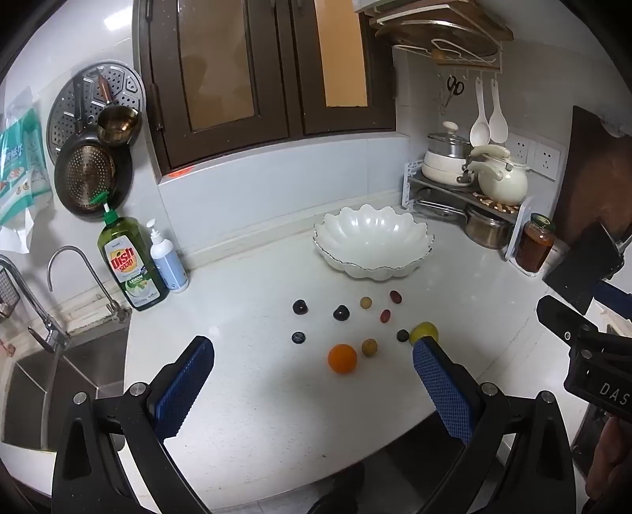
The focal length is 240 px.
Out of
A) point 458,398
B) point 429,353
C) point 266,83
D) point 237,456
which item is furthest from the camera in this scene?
point 266,83

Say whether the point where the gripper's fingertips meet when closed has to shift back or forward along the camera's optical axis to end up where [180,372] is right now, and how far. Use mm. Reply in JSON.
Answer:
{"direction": "back", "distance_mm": 57}

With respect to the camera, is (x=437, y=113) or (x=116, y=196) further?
(x=437, y=113)

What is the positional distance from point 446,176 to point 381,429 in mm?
644

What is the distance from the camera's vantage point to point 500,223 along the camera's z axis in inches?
19.69

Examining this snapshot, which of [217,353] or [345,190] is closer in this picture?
[217,353]

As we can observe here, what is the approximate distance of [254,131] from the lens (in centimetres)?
56.0

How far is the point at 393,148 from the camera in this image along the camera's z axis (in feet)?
2.277

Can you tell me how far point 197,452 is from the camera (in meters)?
0.244

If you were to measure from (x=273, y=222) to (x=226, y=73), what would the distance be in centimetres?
44.5

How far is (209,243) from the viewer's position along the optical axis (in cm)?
60.6

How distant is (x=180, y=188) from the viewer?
496 mm

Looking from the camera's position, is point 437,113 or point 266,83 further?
point 437,113

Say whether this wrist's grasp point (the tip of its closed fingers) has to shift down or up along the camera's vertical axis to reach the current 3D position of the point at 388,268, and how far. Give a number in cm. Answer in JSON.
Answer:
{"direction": "up", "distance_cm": 3.5}

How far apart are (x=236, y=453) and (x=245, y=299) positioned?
316mm

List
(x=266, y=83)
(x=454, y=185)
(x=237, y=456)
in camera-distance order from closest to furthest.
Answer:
(x=237, y=456) → (x=266, y=83) → (x=454, y=185)

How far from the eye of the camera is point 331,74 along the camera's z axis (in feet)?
1.810

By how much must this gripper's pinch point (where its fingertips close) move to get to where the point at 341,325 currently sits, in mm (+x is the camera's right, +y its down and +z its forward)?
(51, 67, 294)

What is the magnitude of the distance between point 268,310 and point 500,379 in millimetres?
451

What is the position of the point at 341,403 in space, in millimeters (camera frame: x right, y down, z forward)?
(41, 193, 307)

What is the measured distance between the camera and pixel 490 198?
518 millimetres

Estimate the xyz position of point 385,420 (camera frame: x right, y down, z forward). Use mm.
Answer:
(100, 209, 277)

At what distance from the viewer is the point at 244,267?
1.932 ft

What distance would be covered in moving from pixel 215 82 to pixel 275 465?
0.791 metres

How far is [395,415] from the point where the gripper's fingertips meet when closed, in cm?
25.4

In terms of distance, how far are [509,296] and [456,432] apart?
1.758 ft

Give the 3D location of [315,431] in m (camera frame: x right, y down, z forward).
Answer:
(0.002, 0.221, 0.276)
